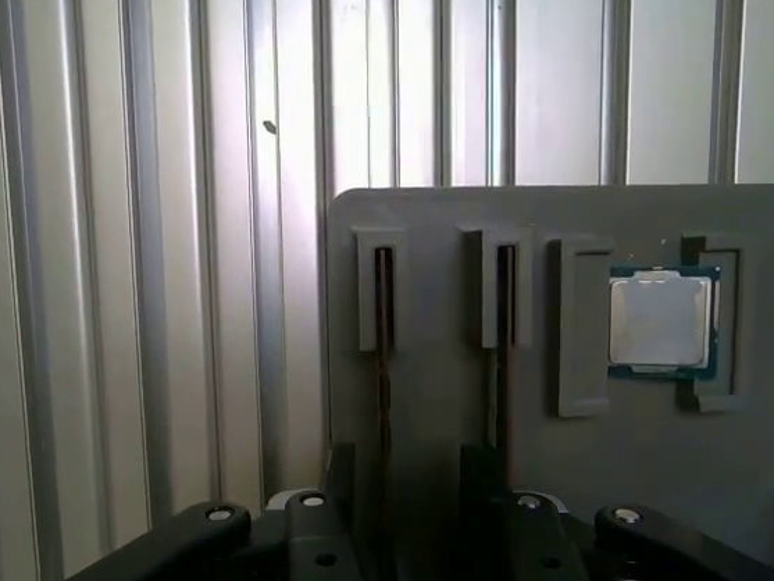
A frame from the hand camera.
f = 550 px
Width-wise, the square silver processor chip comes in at 3.1 cm.
